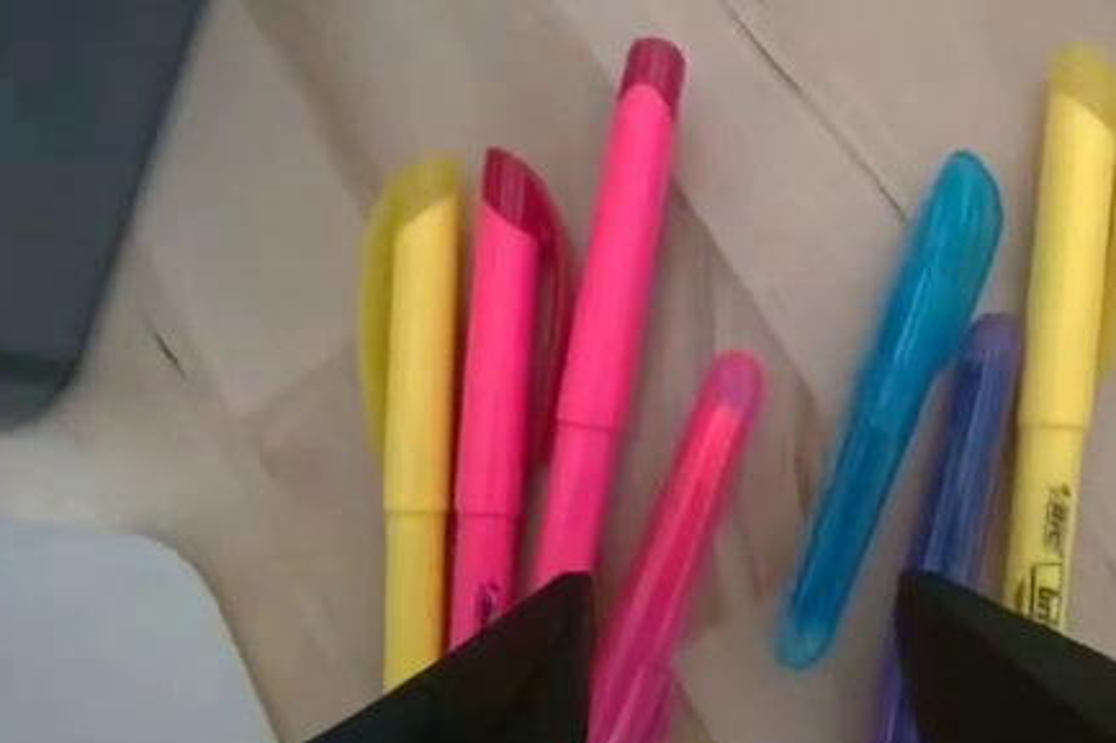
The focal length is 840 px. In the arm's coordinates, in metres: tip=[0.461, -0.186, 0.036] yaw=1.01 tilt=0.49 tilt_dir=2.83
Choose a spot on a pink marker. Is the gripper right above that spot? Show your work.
Pink marker: pixel (610, 312)
Going straight down, the gripper lands at: (764, 606)
Offset right in the image ≈ -0.023 m
Offset up in the image ≈ 0.048 m
Image right, in the arm's axes = (cos(yaw), sin(yaw)) = (cos(1.01), sin(1.01)) = (0.532, 0.847)
Image up, in the arm's axes = (-sin(yaw), cos(yaw)) = (-0.847, 0.532)
Move = offset right * image right + offset up * image up = -0.023 * (0.532, 0.847) + 0.048 * (-0.847, 0.532) = (-0.053, 0.006) m
Goal = tip + move = (0.461, -0.186) + (-0.053, 0.006) = (0.408, -0.180) m
Length of the move = sqrt((-0.053)^2 + 0.006^2) = 0.053 m
Lined up (within 0.02 m)? 0.053 >= 0.02, so no
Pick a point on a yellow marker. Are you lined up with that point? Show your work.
Yellow marker: pixel (1096, 170)
Going straight down, the gripper lands at: (764, 606)
Offset right in the image ≈ 0.055 m
Offset up in the image ≈ 0.070 m
Image right, in the arm's axes = (cos(yaw), sin(yaw)) = (cos(1.01), sin(1.01)) = (0.532, 0.847)
Image up, in the arm's axes = (-sin(yaw), cos(yaw)) = (-0.847, 0.532)
Move = offset right * image right + offset up * image up = 0.055 * (0.532, 0.847) + 0.070 * (-0.847, 0.532) = (-0.030, 0.084) m
Goal = tip + move = (0.461, -0.186) + (-0.030, 0.084) = (0.431, -0.102) m
Length of the move = sqrt((-0.030)^2 + 0.084^2) = 0.089 m
Lined up (within 0.02 m)? 0.089 >= 0.02, so no
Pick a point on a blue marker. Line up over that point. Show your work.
Blue marker: pixel (932, 299)
Going straight down, the gripper lands at: (764, 606)
Offset right in the image ≈ 0.029 m
Offset up in the image ≈ 0.050 m
Image right, in the arm's axes = (cos(yaw), sin(yaw)) = (cos(1.01), sin(1.01)) = (0.532, 0.847)
Image up, in the arm's axes = (-sin(yaw), cos(yaw)) = (-0.847, 0.532)
Move = offset right * image right + offset up * image up = 0.029 * (0.532, 0.847) + 0.050 * (-0.847, 0.532) = (-0.027, 0.051) m
Goal = tip + move = (0.461, -0.186) + (-0.027, 0.051) = (0.434, -0.135) m
Length of the move = sqrt((-0.027)^2 + 0.051^2) = 0.058 m
Lined up before the move (within 0.02 m)? 0.058 >= 0.02, so no
